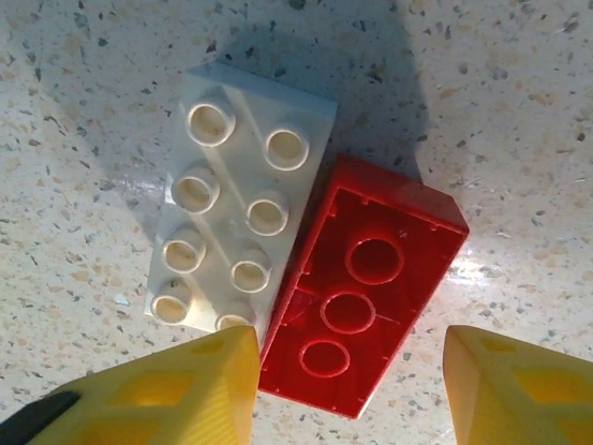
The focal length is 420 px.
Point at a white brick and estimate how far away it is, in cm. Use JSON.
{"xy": [238, 220], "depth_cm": 9.5}
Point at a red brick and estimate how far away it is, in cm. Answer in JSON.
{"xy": [359, 295], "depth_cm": 9.8}
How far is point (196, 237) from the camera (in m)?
0.10
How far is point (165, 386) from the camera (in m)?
0.07
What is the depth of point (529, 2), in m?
0.09
